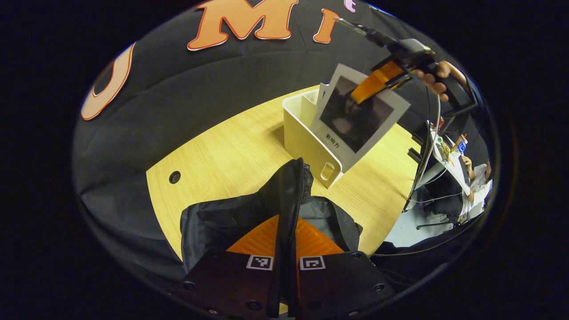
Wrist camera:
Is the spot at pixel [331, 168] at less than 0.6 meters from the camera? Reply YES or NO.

YES

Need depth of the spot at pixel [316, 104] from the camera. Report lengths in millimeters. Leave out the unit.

409

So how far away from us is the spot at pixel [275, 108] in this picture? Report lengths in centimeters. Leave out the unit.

59

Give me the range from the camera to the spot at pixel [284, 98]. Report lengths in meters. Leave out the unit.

0.63

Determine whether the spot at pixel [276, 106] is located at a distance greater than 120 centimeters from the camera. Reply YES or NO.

NO

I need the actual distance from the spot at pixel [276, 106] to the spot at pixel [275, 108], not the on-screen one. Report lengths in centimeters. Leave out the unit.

2

